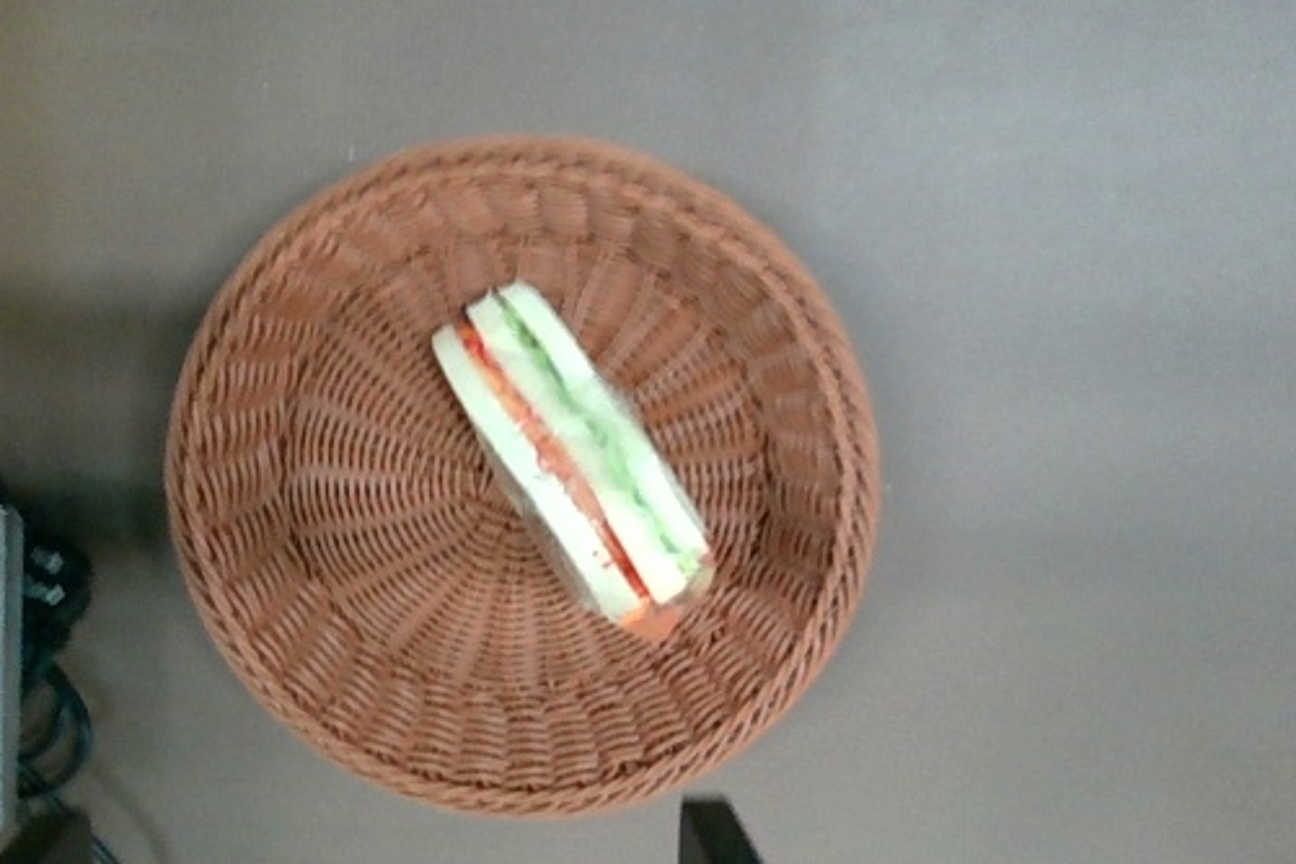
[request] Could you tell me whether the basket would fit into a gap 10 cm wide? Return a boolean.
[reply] false
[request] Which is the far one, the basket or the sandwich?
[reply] basket
